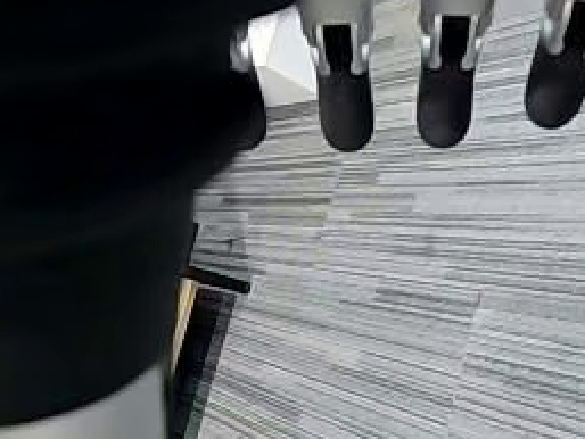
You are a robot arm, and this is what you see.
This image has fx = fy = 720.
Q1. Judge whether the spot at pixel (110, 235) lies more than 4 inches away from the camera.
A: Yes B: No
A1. B

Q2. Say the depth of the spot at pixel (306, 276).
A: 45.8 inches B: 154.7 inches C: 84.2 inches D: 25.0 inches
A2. A

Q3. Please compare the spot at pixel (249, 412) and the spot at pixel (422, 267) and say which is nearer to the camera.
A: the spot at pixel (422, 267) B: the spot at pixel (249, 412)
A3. A

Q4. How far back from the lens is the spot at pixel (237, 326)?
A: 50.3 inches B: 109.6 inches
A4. A

